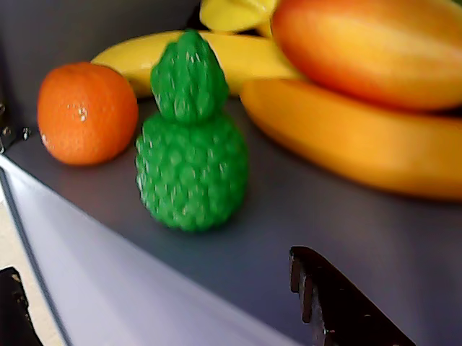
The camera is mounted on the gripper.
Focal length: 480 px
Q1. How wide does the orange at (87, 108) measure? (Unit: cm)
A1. about 4.9 centimetres

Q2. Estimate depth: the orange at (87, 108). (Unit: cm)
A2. about 21.3 centimetres

